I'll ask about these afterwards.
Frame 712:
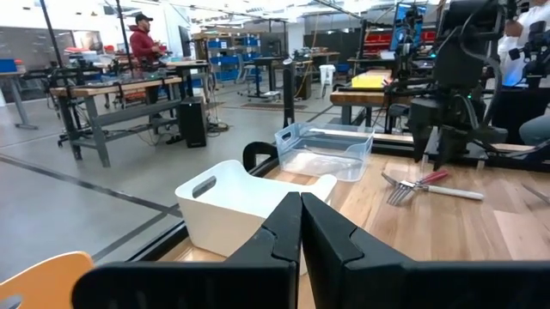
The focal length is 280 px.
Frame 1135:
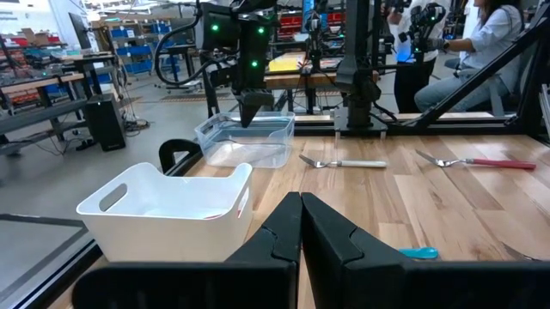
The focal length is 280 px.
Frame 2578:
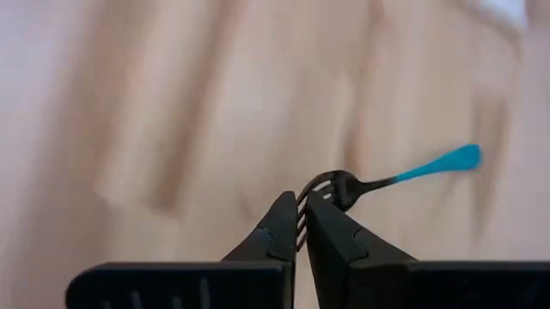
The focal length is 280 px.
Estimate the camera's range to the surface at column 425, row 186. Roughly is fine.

Roughly 0.2 meters from the viewpoint.

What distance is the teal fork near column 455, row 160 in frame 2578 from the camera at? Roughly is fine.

The depth is 0.2 meters.

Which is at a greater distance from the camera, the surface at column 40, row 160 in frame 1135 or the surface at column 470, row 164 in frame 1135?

Looks like the surface at column 40, row 160 in frame 1135.

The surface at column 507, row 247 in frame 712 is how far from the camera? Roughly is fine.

I'd estimate 0.4 meters.

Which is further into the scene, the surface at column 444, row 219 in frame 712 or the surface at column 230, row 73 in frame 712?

Probably the surface at column 230, row 73 in frame 712.

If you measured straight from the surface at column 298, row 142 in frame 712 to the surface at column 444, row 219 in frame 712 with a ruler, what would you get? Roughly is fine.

Straight line: 0.4 meters.

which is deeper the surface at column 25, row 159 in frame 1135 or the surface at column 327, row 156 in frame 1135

Farther: the surface at column 25, row 159 in frame 1135

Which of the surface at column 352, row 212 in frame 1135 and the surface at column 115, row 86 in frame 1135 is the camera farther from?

The surface at column 115, row 86 in frame 1135 is the farther one.

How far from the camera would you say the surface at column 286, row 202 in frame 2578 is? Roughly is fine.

I'd estimate 0.1 meters.

